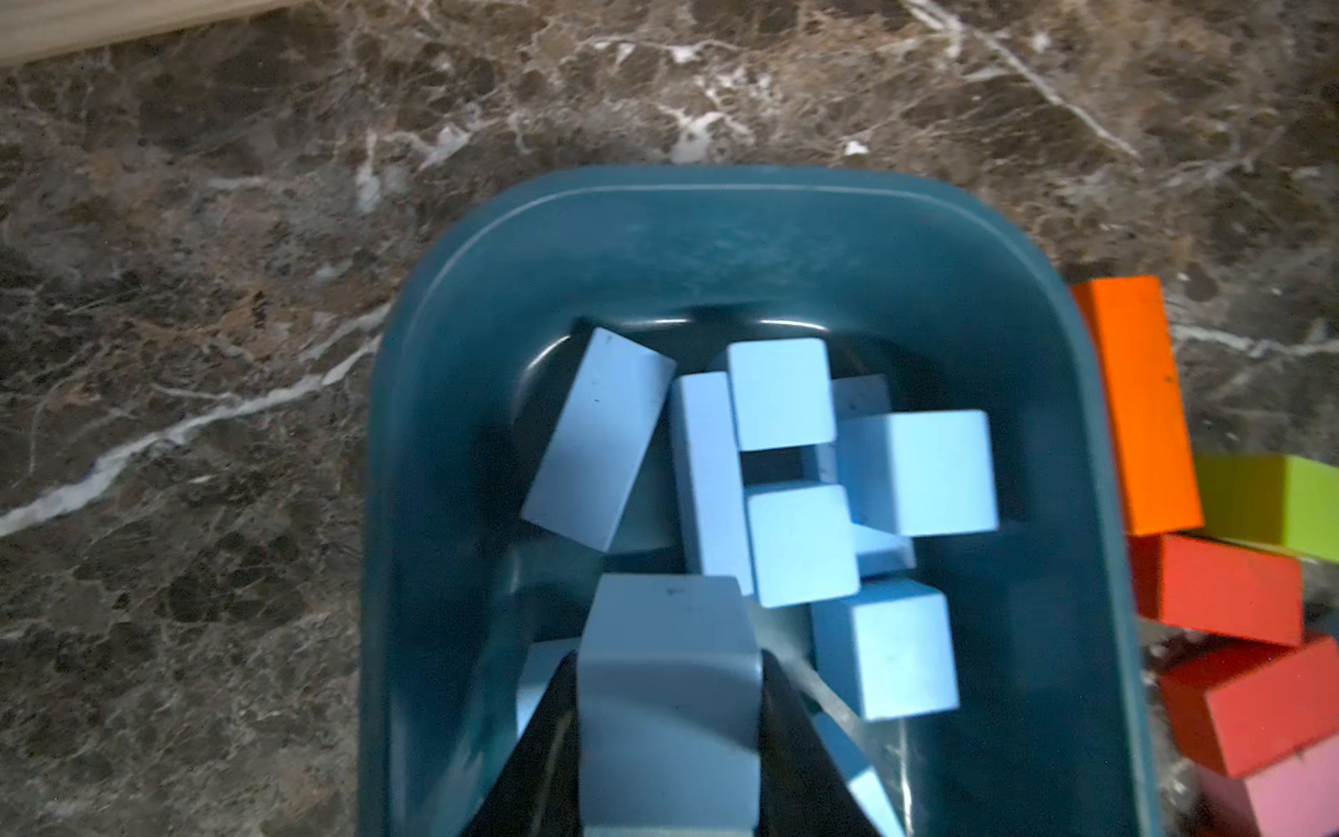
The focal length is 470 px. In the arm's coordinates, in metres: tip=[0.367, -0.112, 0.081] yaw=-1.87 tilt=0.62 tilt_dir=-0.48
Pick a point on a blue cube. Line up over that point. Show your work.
Blue cube: pixel (667, 658)
Where the gripper would land: (658, 671)
Offset right in the image ≈ -0.002 m
Offset up in the image ≈ 0.009 m
Image right, in the arm's axes = (cos(yaw), sin(yaw)) = (cos(-1.87), sin(-1.87)) = (-0.295, -0.956)
Image up, in the arm's axes = (-sin(yaw), cos(yaw)) = (0.956, -0.295)
Move = offset right · image right + offset up · image up = -0.002 · (-0.295, -0.956) + 0.009 · (0.956, -0.295) = (0.009, -0.001) m
Target = tip + move = (0.367, -0.112) + (0.009, -0.001) = (0.376, -0.113) m
Distance to move = √(0.009² + (-0.001)²) = 0.009 m
Lined up already (within 0.02 m)? 0.009 < 0.02, so yes
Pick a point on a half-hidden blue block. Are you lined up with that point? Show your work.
Half-hidden blue block: pixel (621, 388)
Where the gripper would land: (658, 671)
Offset right in the image ≈ -0.007 m
Offset up in the image ≈ 0.063 m
Image right, in the arm's axes = (cos(yaw), sin(yaw)) = (cos(-1.87), sin(-1.87)) = (-0.295, -0.956)
Image up, in the arm's axes = (-sin(yaw), cos(yaw)) = (0.956, -0.295)
Move = offset right · image right + offset up · image up = -0.007 · (-0.295, -0.956) + 0.063 · (0.956, -0.295) = (0.062, -0.012) m
Target = tip + move = (0.367, -0.112) + (0.062, -0.012) = (0.429, -0.124) m
Distance to move = √(0.062² + (-0.012)²) = 0.063 m
Lined up (within 0.02 m)? 0.063 ≥ 0.02, so no
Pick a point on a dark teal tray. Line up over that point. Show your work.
Dark teal tray: pixel (694, 259)
Where the gripper would land: (658, 671)
Offset right in the image ≈ 0.014 m
Offset up in the image ≈ 0.094 m
Image right, in the arm's axes = (cos(yaw), sin(yaw)) = (cos(-1.87), sin(-1.87)) = (-0.295, -0.956)
Image up, in the arm's axes = (-sin(yaw), cos(yaw)) = (0.956, -0.295)
Move = offset right · image right + offset up · image up = 0.014 · (-0.295, -0.956) + 0.094 · (0.956, -0.295) = (0.086, -0.041) m
Target = tip + move = (0.367, -0.112) + (0.086, -0.041) = (0.453, -0.153) m
Distance to move = √(0.086² + (-0.041)²) = 0.095 m
Lined up already (within 0.02 m)? 0.095 ≥ 0.02, so no
